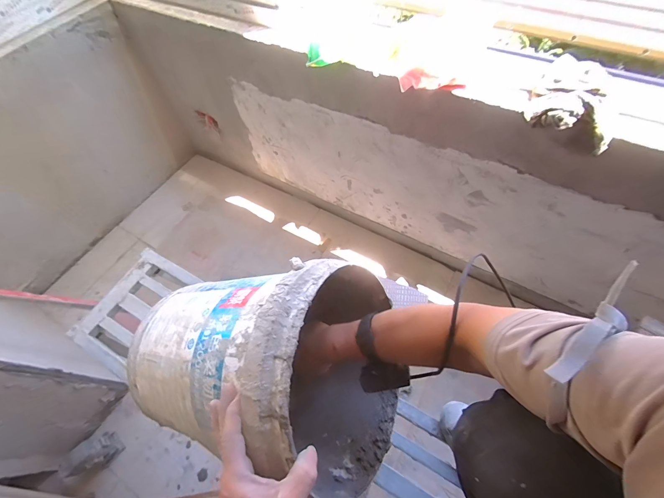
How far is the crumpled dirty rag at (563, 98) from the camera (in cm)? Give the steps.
Edges: (529, 94), (612, 137)
Actual size ≈ 22.6 cm
Apparent size = √((612 - 529)² + (137 - 94)²) = 93 px
Focal length ≈ 310 px
Depth = focal length · actual size / apparent size = 310 · 22.6 / 93 = 75.3 cm
